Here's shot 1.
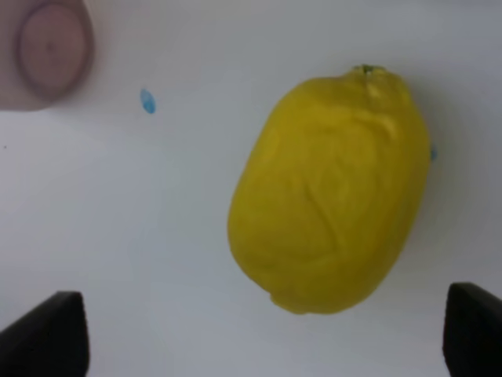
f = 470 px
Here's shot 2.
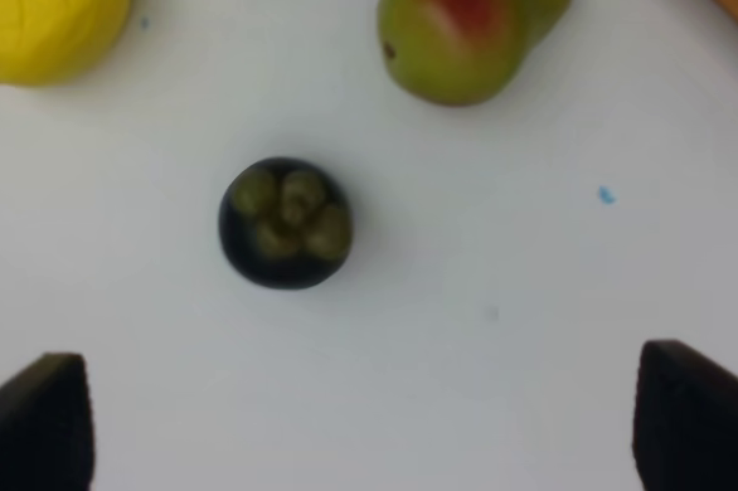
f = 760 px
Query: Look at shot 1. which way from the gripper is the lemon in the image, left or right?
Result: right
